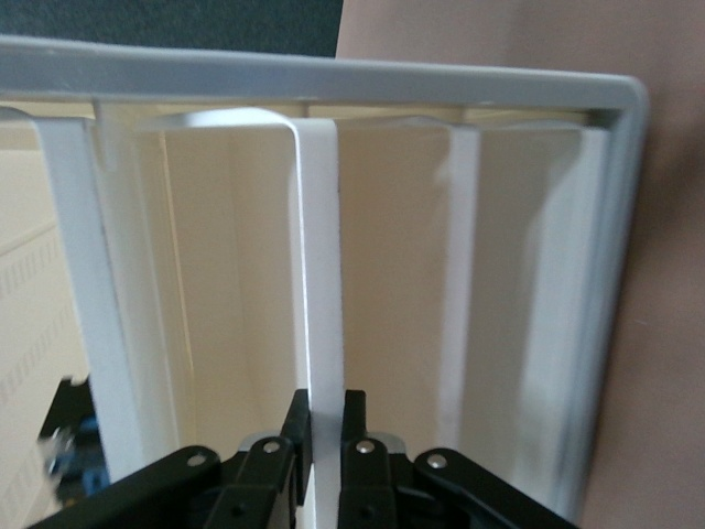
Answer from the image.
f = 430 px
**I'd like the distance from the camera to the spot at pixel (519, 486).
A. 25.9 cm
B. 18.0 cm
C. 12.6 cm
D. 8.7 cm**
A

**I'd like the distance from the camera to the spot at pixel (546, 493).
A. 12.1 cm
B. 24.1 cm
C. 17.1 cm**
B

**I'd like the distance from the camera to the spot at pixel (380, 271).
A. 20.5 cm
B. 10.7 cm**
A

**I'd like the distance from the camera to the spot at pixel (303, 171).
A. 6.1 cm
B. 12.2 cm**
B

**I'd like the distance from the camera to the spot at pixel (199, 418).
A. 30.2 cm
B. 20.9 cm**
A

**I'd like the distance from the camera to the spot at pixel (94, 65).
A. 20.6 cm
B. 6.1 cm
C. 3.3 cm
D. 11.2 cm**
D

